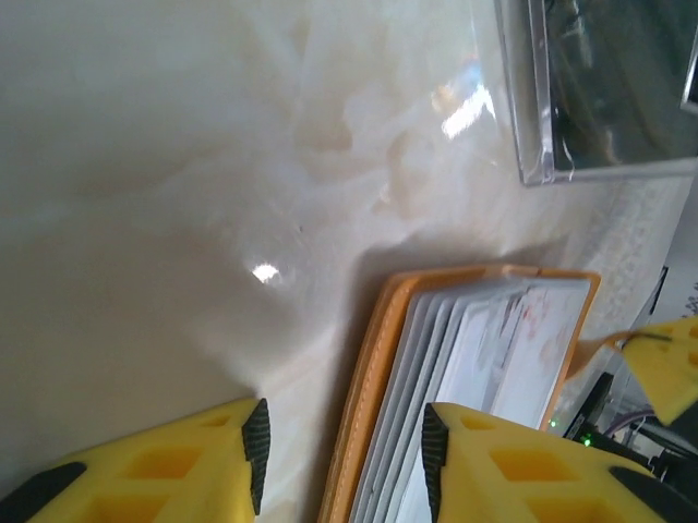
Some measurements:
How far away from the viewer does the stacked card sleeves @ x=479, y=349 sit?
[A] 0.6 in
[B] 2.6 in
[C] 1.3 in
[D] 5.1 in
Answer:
D
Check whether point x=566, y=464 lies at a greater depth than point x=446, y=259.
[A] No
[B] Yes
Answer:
A
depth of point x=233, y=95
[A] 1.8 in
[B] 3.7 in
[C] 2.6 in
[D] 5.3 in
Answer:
C
